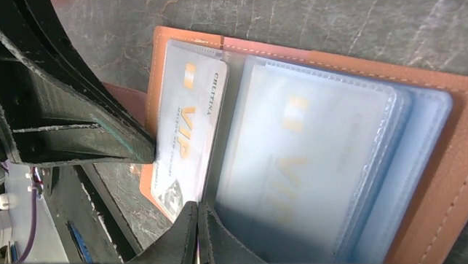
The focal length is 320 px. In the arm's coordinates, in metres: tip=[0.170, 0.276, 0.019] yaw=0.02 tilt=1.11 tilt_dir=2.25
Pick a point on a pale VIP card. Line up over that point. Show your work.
Pale VIP card: pixel (194, 68)
Where the gripper would land: (204, 206)
Gap right in the image ≈ -0.005 m
Gap up in the image ≈ 0.065 m
Image right, in the arm's axes = (cos(yaw), sin(yaw)) = (cos(0.02), sin(0.02)) = (1.000, 0.020)
Image up, in the arm's axes = (-sin(yaw), cos(yaw)) = (-0.020, 1.000)
Move = gap right · image right + gap up · image up = -0.005 · (1.000, 0.020) + 0.065 · (-0.020, 1.000) = (-0.006, 0.065) m
Goal = tip + move = (0.170, 0.276) + (-0.006, 0.065) = (0.164, 0.341) m
Length of the move = √((-0.006)² + 0.065²) = 0.065 m
Already lined up (within 0.02 m)? 0.065 ≥ 0.02, so no
